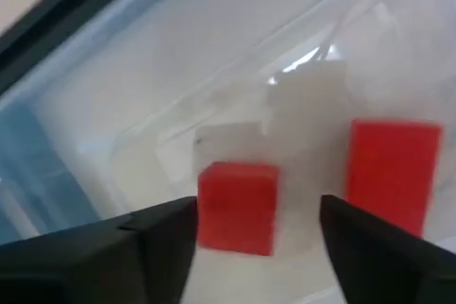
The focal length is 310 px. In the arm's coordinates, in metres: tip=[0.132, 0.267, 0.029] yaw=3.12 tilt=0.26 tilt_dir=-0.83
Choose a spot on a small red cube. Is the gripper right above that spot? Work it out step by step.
Small red cube: at (239, 208)
Where the gripper would land: (262, 197)
Error right in the picture ≈ -0.010 m
Error up in the picture ≈ -0.005 m
Picture right, in the arm's axes = (cos(yaw), sin(yaw)) = (cos(3.12), sin(3.12)) = (-1.000, 0.022)
Picture up, in the arm's axes = (-sin(yaw), cos(yaw)) = (-0.022, -1.000)
Move = error right · picture right + error up · picture up = -0.010 · (-1.000, 0.022) + (-0.005) · (-0.022, -1.000) = (0.010, 0.005) m
Target = tip + move = (0.132, 0.267) + (0.010, 0.005) = (0.142, 0.272) m
Length of the move = √(0.010² + 0.005²) = 0.011 m
Lined up (within 0.02 m)? 0.011 < 0.02, so yes
